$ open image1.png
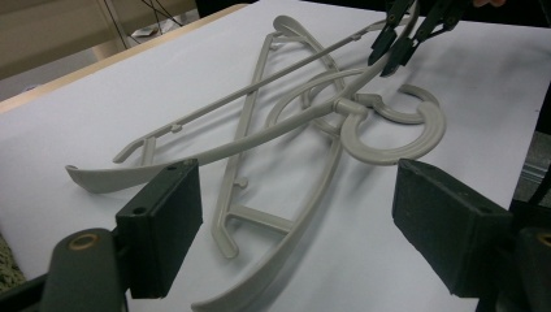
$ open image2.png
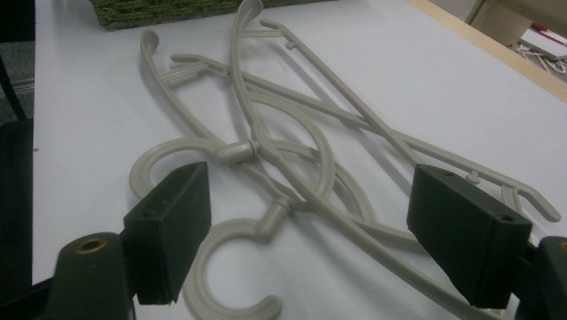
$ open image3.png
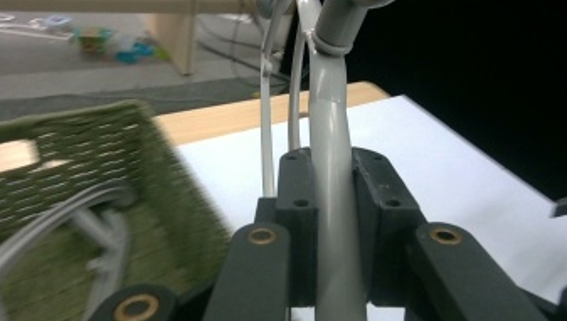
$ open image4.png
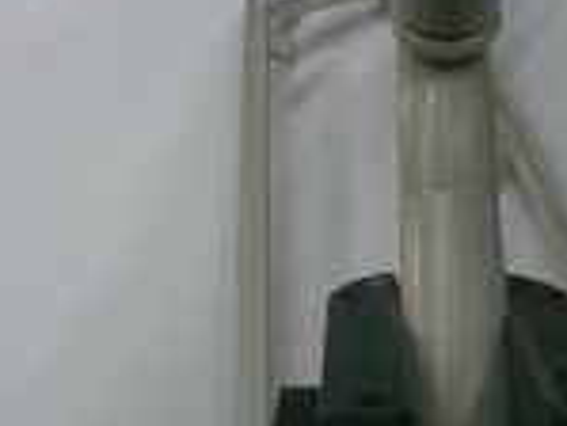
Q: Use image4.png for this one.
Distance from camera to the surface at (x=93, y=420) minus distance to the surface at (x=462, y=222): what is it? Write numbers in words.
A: Fifteen centimetres
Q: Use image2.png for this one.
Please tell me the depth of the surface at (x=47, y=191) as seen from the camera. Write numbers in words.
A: Twenty centimetres
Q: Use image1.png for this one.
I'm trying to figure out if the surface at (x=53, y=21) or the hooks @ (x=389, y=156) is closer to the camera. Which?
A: The hooks @ (x=389, y=156)
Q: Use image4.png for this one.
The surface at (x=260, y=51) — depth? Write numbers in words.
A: Thirty-four centimetres
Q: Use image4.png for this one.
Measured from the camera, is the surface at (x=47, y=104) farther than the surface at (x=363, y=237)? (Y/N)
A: Y
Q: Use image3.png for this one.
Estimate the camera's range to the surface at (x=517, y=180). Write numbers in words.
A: Sixty-two centimetres
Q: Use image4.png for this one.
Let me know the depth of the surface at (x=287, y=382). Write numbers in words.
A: Twenty-five centimetres
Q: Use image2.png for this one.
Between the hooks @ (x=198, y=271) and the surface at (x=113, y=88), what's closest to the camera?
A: The hooks @ (x=198, y=271)
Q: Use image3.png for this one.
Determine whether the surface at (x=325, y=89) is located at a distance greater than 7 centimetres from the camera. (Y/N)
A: Y
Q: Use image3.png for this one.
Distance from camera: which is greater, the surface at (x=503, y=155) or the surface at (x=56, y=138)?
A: The surface at (x=503, y=155)
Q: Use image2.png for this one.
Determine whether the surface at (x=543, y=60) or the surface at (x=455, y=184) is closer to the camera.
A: The surface at (x=455, y=184)
